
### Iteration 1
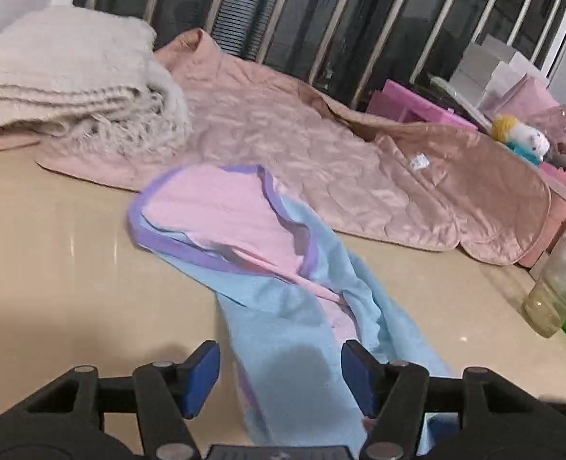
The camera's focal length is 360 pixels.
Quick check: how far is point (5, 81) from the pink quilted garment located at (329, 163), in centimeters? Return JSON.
{"value_cm": 43.6}

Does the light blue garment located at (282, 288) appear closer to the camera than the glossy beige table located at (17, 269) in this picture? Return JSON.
{"value": false}

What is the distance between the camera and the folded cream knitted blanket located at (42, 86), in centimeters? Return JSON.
{"value_cm": 29.2}

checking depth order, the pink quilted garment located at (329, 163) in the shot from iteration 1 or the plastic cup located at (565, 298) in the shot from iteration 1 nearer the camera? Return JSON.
{"value": "plastic cup"}

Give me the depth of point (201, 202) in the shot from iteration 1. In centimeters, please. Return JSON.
{"value_cm": 32.6}


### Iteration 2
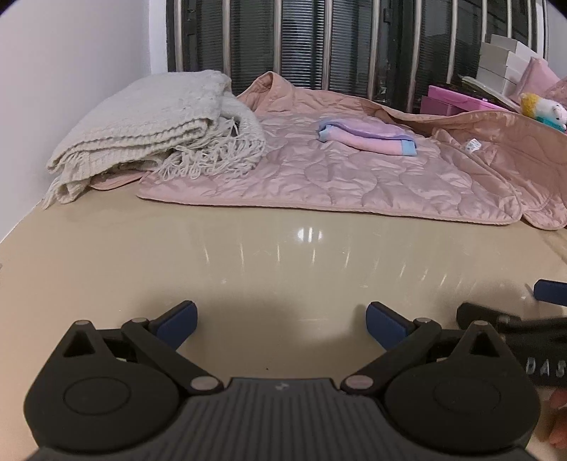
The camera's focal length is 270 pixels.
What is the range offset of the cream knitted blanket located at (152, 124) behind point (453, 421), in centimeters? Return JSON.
{"value_cm": 24.9}

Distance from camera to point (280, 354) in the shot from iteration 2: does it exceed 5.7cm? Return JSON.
{"value": true}

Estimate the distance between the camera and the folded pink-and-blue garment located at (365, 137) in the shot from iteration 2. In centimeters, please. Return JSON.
{"value_cm": 39.4}

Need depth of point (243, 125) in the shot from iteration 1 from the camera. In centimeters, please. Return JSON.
{"value_cm": 52.5}

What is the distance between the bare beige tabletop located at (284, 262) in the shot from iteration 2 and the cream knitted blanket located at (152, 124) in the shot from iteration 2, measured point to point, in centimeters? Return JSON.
{"value_cm": 25.1}

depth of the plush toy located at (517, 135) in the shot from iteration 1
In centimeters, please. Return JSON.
{"value_cm": 53.4}

